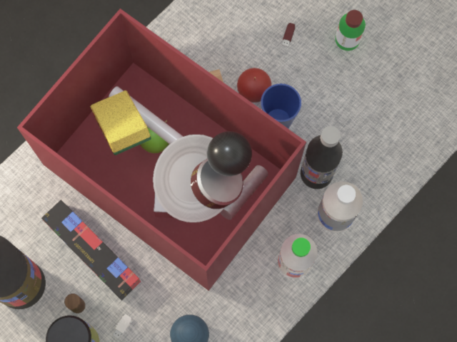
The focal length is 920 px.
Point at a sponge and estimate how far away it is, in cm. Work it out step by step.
Position in the image: (121, 122)
Opposite edges: (102, 131), (139, 113)
Size in the image = sqrt((139 - 102)**2 + (131 - 113)**2) = 41 px
Real size ~ 6.8 cm
Distance from the camera = focal length * real size / size in the image = 920 * 6.8 / 41 = 152.6 cm
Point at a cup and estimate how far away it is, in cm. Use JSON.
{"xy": [281, 103], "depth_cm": 167.7}
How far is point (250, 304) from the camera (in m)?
1.61
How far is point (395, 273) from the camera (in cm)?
232.0
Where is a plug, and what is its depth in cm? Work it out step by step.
Position in the image: (122, 325)
Opposite edges: (115, 336), (128, 316)
Size in the image = sqrt((128 - 115)**2 + (336 - 316)**2) = 24 px
Real size ~ 4.0 cm
Distance from the camera = focal length * real size / size in the image = 920 * 4.0 / 24 = 153.3 cm
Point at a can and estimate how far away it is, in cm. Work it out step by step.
Position in the image: (215, 187)
Opposite edges: (191, 176), (239, 196)
Size in the image = sqrt((239 - 191)**2 + (196 - 176)**2) = 52 px
Real size ~ 8.6 cm
Distance from the camera = focal length * real size / size in the image = 920 * 8.6 / 52 = 152.2 cm
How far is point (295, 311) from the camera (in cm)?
160.5
